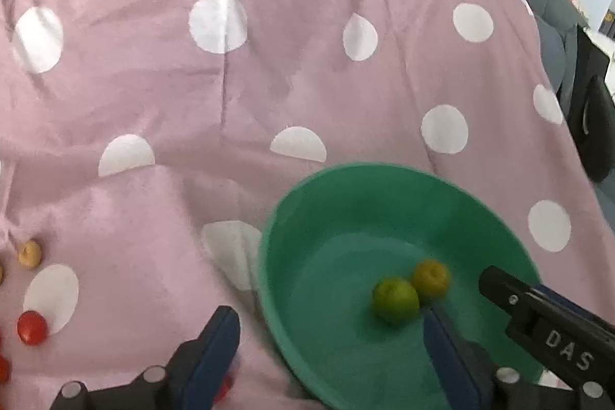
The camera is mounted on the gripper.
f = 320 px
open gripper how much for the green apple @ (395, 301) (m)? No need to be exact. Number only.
0.04

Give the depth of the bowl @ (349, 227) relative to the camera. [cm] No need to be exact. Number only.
28

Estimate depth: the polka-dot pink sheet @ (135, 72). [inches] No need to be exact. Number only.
10

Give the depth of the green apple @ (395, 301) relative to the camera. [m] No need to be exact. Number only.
0.23

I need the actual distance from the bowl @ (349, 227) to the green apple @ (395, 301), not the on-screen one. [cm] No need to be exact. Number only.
8

